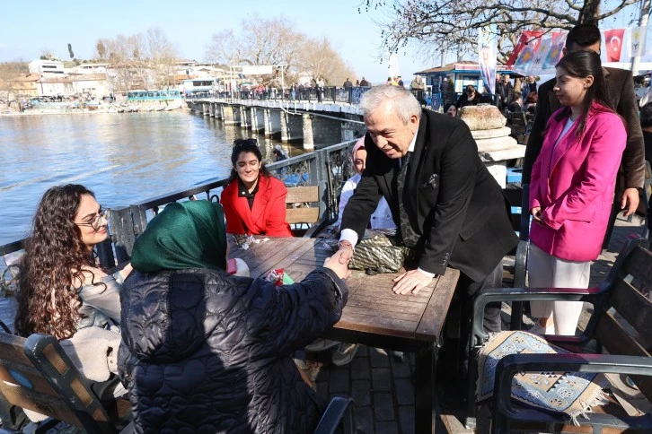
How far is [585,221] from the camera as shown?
8.01 ft

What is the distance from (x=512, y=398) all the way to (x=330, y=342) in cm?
147

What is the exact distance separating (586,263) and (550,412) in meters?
1.19

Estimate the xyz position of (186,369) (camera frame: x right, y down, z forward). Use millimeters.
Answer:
(-384, 421, 1237)

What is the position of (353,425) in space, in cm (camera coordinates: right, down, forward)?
(10, 79, 171)

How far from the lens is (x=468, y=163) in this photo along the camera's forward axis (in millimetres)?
2133

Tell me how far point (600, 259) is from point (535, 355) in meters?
3.74

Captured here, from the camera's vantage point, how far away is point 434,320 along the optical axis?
1.79 m

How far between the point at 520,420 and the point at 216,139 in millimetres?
44619

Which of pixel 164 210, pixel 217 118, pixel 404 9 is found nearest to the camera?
pixel 164 210

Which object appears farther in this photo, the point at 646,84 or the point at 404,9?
the point at 646,84

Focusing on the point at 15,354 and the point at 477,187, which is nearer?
the point at 15,354

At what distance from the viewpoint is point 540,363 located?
1570mm

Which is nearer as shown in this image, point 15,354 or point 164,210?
point 164,210

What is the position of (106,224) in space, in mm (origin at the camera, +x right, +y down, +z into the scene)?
(-1291, 45, 2648)

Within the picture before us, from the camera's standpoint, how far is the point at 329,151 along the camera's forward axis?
505 centimetres

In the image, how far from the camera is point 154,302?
4.06 feet

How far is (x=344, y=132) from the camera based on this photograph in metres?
26.3

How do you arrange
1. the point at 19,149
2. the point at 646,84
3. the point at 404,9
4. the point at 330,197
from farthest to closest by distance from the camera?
the point at 19,149 > the point at 646,84 > the point at 404,9 > the point at 330,197

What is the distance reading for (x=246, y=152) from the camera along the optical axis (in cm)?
357

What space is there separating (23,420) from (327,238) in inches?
75.9

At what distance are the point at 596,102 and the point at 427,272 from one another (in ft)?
4.30

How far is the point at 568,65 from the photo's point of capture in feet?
7.87
